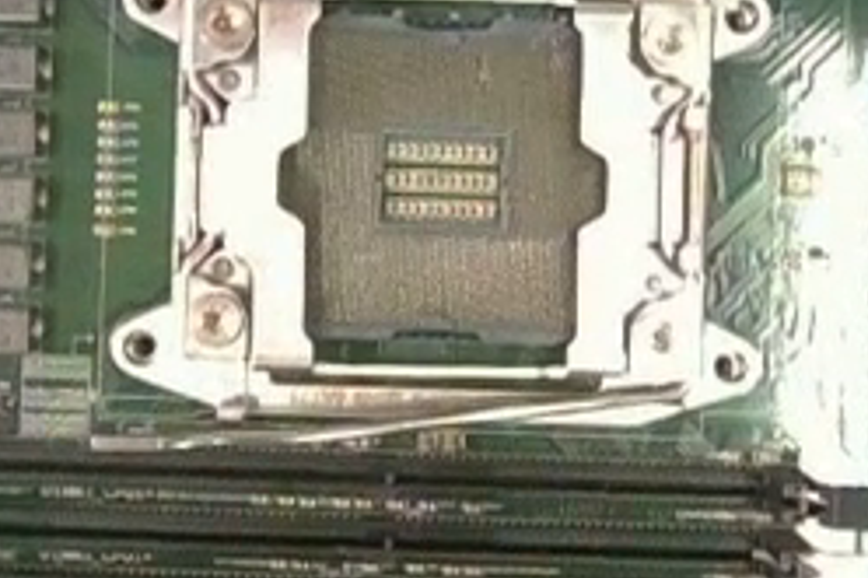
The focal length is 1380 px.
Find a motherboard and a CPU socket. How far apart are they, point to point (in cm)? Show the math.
Motherboard: at (306, 159), depth ≈ 21.9 cm
CPU socket: at (439, 204), depth ≈ 22.0 cm
Gap across the image ≈ 2.2 cm
Depth gap = 22.0 - 21.9 = 0.1 cm
Total distance = √(gap across the image² + depth gap²) = √(2.2² + 0.1²) = 2.2 cm
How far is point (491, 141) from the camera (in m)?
0.220
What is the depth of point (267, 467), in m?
0.220
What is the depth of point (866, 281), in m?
0.223
